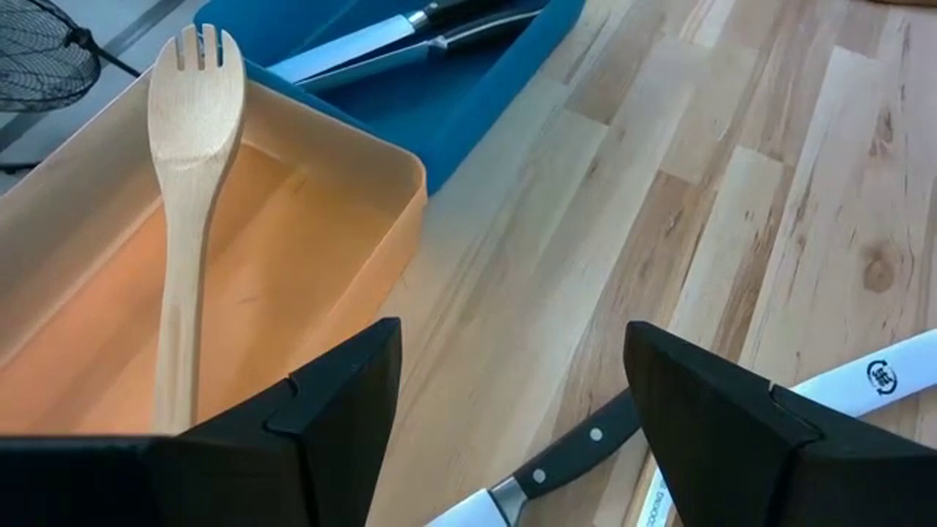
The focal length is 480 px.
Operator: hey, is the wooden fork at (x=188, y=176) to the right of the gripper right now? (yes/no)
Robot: No.
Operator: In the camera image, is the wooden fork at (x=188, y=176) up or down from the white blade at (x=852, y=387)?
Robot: Up.
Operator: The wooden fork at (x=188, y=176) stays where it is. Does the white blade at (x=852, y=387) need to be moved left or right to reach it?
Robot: Left.
